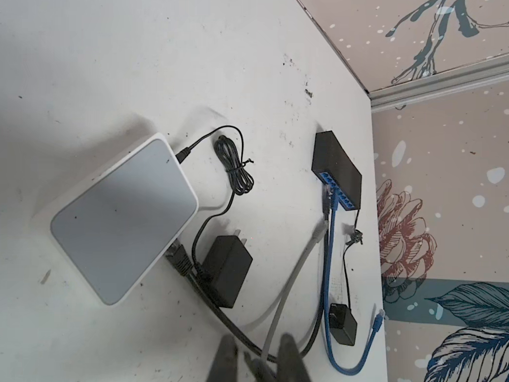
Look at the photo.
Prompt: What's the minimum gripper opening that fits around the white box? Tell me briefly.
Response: Somewhere near 0.064 meters.

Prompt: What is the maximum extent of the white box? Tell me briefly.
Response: around 0.096 meters

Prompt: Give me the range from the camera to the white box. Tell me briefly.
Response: Roughly 0.217 meters.

